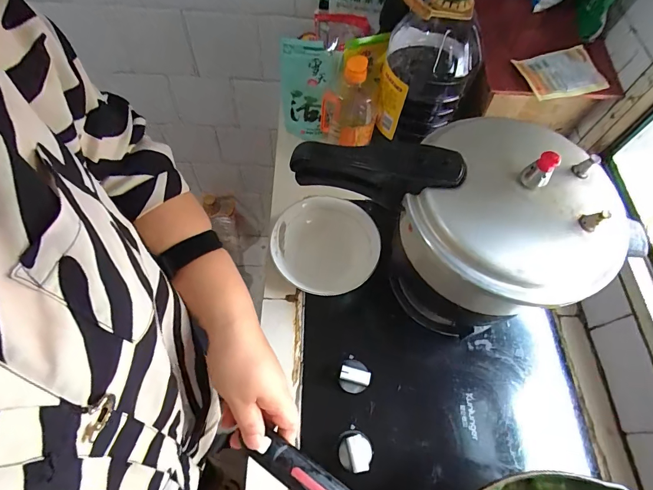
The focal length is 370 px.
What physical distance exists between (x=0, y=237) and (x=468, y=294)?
0.420 metres

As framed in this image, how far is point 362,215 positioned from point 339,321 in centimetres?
17.6

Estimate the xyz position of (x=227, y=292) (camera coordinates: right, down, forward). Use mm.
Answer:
(-89, 43, 328)

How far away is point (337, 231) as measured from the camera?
0.599 meters

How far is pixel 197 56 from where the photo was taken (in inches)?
31.89

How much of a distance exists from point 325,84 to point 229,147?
0.508 m

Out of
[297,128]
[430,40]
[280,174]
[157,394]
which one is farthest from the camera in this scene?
[280,174]

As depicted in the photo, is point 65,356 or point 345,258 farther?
point 345,258

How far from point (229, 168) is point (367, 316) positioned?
2.505ft

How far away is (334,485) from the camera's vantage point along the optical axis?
34.1cm

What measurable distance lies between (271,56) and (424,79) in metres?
0.409

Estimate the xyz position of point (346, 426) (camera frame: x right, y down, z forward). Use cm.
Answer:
(2.8, 24.8, 50.3)

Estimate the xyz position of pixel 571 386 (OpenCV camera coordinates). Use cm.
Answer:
(36.1, 20.9, 54.1)

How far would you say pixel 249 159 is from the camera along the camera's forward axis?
1093 millimetres

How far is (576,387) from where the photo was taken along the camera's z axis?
533 mm

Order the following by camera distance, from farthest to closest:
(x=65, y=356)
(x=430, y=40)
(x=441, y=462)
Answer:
(x=430, y=40) → (x=441, y=462) → (x=65, y=356)

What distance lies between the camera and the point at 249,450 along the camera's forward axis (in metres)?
0.345

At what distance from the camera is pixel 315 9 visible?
27.64 inches

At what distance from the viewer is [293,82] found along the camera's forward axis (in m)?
0.640

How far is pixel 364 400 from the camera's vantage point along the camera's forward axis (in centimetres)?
51.8

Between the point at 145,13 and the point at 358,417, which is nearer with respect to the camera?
the point at 358,417

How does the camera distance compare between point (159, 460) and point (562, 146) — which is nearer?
point (159, 460)

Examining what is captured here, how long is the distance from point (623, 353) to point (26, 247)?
27.52 inches
